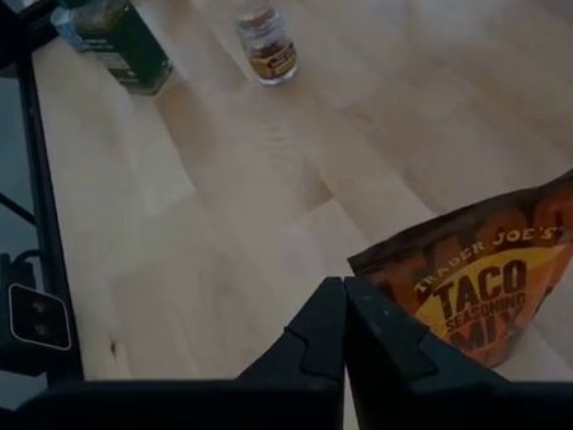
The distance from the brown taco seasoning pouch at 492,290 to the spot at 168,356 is 0.199m.
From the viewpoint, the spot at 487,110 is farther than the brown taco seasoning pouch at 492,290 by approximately 0.131m.
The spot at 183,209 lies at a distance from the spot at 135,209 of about 0.047m.
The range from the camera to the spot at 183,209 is 0.324m.
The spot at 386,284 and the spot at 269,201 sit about 0.177m from each other.
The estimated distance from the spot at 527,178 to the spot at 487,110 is 0.062m.
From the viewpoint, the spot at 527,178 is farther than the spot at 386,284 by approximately 0.113m.
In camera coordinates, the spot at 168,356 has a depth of 0.263m.
